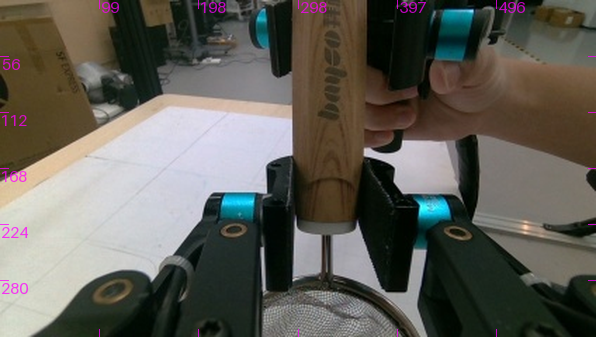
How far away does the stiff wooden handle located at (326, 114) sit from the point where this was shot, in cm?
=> 8.6
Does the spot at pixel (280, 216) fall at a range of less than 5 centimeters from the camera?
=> No
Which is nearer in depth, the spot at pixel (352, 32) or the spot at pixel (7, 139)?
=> spot at pixel (352, 32)
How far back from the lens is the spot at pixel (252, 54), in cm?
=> 366.4
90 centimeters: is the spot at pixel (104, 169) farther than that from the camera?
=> No
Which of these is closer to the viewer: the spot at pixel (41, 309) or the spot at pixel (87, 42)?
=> spot at pixel (41, 309)
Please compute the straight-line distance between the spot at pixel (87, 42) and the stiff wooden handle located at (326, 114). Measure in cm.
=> 330.3
